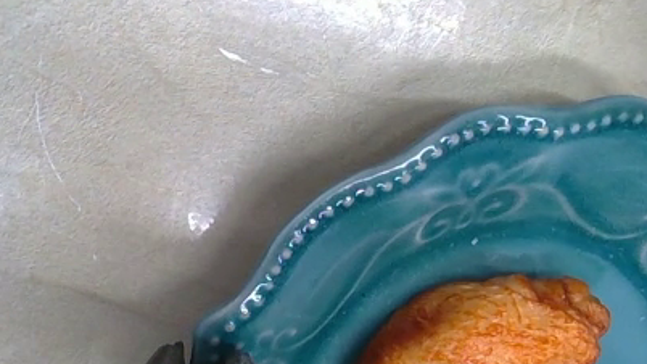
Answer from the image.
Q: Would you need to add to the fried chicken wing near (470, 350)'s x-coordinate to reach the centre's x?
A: no
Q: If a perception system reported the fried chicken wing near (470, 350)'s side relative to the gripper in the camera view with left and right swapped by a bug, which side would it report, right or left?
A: left
